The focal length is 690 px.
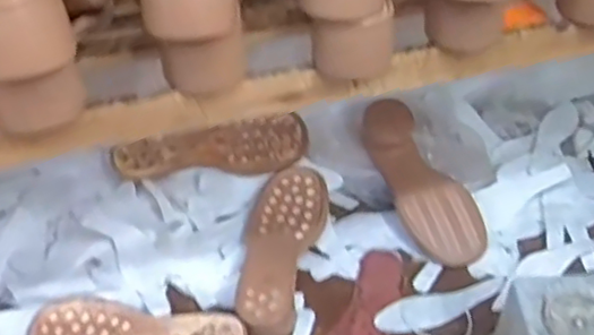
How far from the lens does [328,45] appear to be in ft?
1.75

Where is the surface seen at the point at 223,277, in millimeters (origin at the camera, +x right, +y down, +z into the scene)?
(-84, 127, 798)

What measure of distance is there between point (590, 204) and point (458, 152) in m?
0.18

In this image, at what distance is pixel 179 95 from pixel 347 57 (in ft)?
0.44

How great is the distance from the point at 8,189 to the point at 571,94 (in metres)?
0.80

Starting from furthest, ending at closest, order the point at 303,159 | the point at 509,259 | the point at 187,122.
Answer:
the point at 303,159 → the point at 509,259 → the point at 187,122

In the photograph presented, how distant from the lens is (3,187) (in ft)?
2.77

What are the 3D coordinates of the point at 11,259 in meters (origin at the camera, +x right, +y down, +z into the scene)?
(-0.329, 0.107, 0.815)

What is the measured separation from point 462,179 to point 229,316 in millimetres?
353

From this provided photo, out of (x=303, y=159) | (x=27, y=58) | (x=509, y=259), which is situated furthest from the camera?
(x=303, y=159)

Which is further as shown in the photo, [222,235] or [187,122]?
[222,235]

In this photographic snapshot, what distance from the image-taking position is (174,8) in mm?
474

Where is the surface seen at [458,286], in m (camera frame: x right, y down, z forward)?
(0.188, 0.139, 0.788)

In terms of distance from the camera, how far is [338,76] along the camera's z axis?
556mm

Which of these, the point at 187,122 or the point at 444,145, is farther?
the point at 444,145

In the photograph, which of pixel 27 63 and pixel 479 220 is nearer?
pixel 27 63

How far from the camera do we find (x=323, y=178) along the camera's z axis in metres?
0.88

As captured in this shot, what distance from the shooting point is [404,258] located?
819 mm

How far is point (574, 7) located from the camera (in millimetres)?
588

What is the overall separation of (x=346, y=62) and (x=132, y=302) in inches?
15.52

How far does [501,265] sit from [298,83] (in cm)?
39.0

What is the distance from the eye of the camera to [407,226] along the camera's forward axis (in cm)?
82.5

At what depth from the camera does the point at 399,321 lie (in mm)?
747
